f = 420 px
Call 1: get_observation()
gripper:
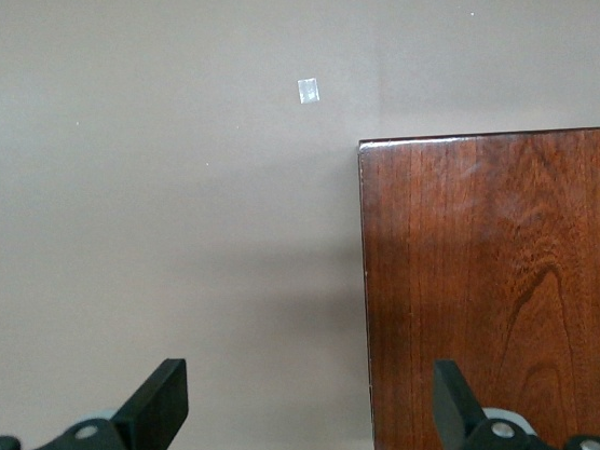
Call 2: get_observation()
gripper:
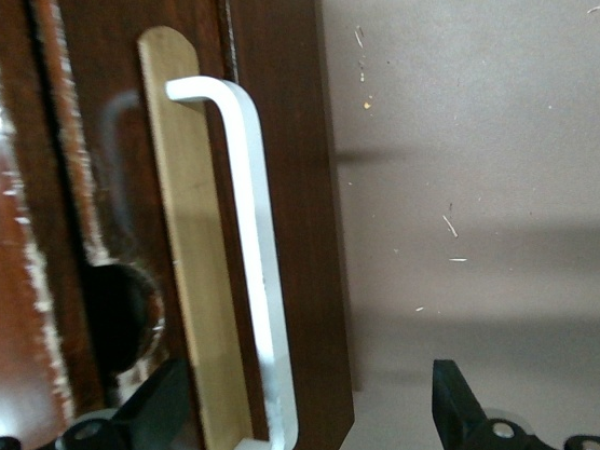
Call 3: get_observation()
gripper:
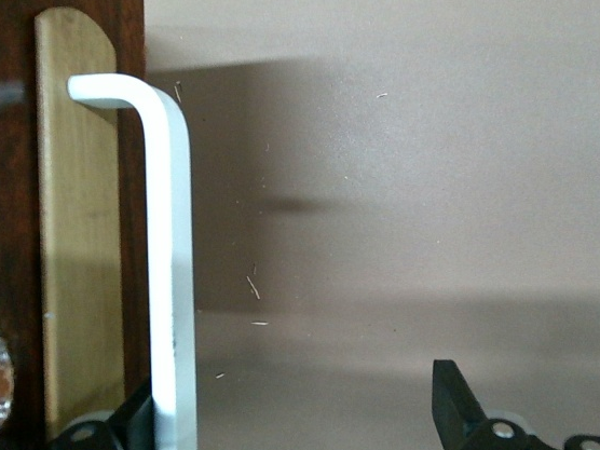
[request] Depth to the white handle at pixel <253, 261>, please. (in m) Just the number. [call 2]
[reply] 0.16
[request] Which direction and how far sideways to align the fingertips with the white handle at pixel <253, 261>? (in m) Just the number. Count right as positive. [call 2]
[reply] -0.02
